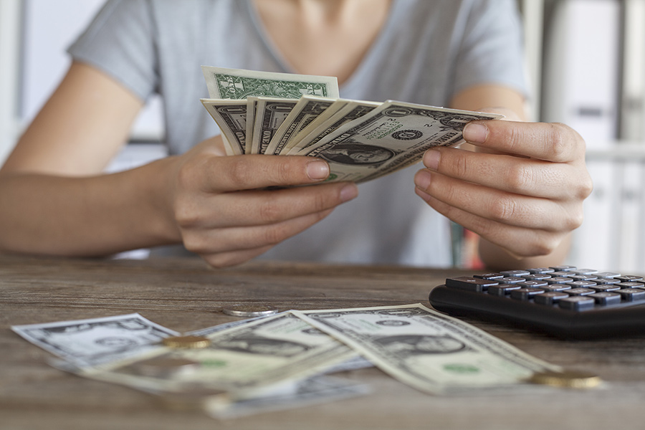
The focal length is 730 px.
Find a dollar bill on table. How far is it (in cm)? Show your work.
Pixel: (233, 360)
Endpoints: (84, 375), (353, 351)
Apparent size = √((353 - 84)² + (375 - 351)²) = 270 px
True size ≈ 11.3 cm
Distance from the camera = focal length × true size / apparent size = 730 × 11.3 / 270 = 30.6 cm
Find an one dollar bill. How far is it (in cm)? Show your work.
Pixel: (428, 347)
Endpoints: (294, 312), (557, 368)
Apparent size = √((557 - 294)² + (368 - 312)²) = 269 px
True size ≈ 12.2 cm
Distance from the camera = focal length × true size / apparent size = 730 × 12.2 / 269 = 33.1 cm
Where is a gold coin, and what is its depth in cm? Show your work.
Pixel: (566, 379)
Endpoints: (529, 378), (601, 380)
Apparent size = √((601 - 529)² + (380 - 378)²) = 72 px
True size ≈ 2.9 cm
Distance from the camera = focal length × true size / apparent size = 730 × 2.9 / 72 = 29.4 cm
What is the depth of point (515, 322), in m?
0.380
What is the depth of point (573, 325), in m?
0.356
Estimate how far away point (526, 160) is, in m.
0.490
